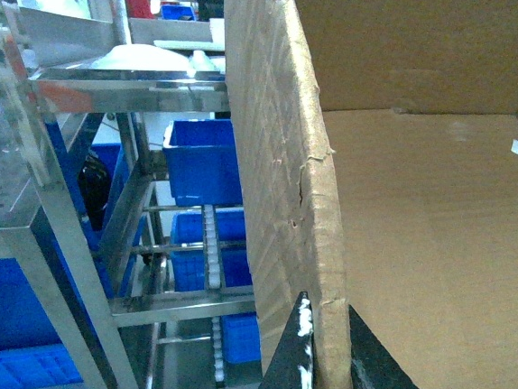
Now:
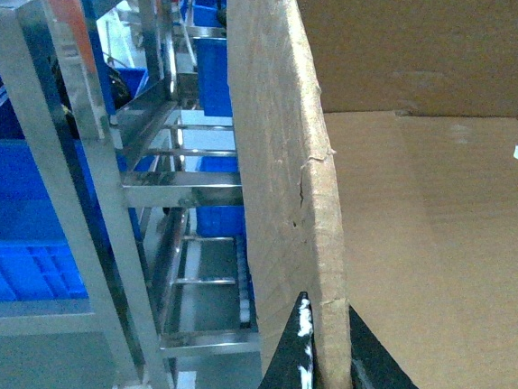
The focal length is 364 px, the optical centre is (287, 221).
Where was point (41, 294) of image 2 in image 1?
[43, 380]
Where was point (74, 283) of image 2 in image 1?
[72, 372]
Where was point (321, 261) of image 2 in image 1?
moved
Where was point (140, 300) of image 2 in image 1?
[130, 385]
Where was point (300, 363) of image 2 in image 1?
on the gripper
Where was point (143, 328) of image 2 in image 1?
out of view
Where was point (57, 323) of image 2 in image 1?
out of view
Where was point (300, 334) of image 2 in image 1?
on the gripper
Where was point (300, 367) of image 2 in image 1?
on the gripper
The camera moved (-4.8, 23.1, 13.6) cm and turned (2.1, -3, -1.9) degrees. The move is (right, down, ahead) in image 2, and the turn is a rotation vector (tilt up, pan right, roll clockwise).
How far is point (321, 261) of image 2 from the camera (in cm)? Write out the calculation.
Match in image 1: it moved, so can't triangulate
Depth by eye ~ 7.7 cm
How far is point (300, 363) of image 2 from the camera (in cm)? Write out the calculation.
Match in image 1: it moves with the camera, so can't triangulate
Depth by eye ~ 6.8 cm
